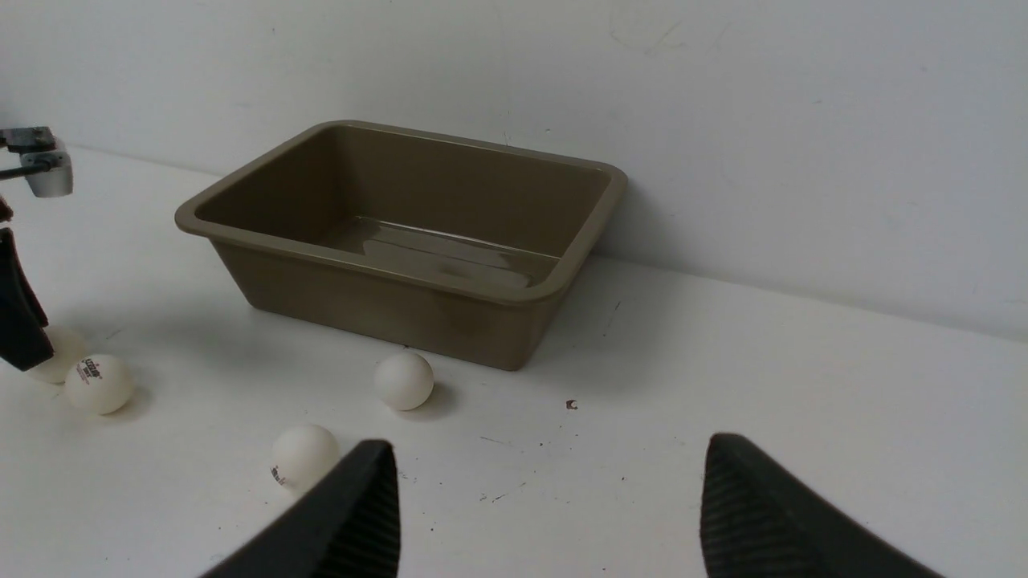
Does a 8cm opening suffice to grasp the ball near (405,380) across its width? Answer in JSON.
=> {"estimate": true}
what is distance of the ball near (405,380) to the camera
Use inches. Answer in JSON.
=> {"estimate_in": 19.5}
